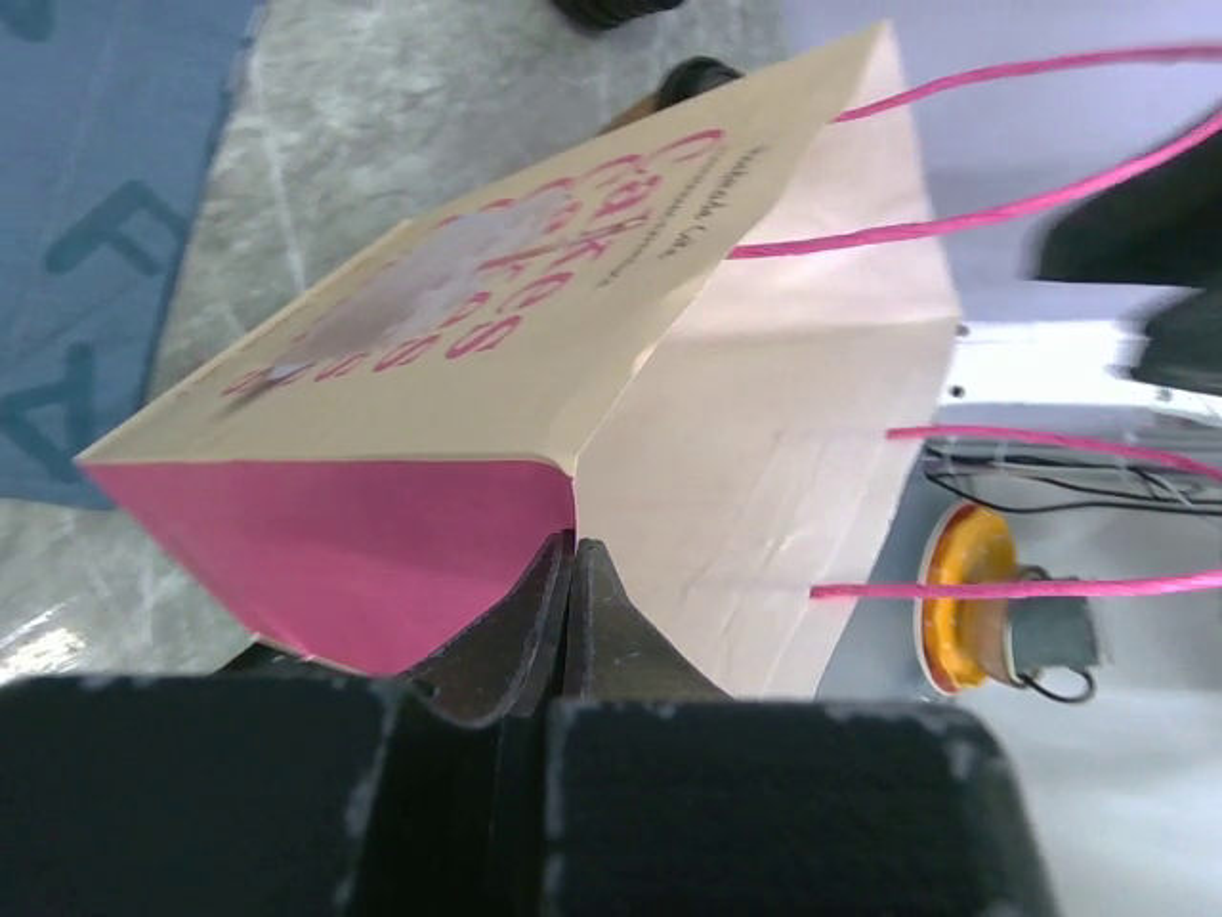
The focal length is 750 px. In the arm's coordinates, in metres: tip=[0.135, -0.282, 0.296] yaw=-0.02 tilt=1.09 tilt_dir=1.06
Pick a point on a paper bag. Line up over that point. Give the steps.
Paper bag: pixel (531, 367)
Spot straight below the gripper: (209, 503)
Offset right in the image ≈ -0.011 m (measured in the arm's xy plane; from this camera angle, the point appears right of the landing spot)
Offset up in the image ≈ 0.036 m
Image right, in the arm's axes = (cos(yaw), sin(yaw)) = (cos(-0.02), sin(-0.02)) = (1.000, -0.020)
Image up, in the arm's axes = (-sin(yaw), cos(yaw)) = (0.020, 1.000)
Move = offset right × image right + offset up × image up = -0.011 × (1.000, -0.020) + 0.036 × (0.020, 1.000) = (-0.010, 0.036) m
Target = tip + move = (0.135, -0.282) + (-0.010, 0.036) = (0.125, -0.246) m
Distance to move = √((-0.010)² + 0.036²) = 0.037 m
Lined up to begin with (within 0.02 m)? 0.037 ≥ 0.02, so no
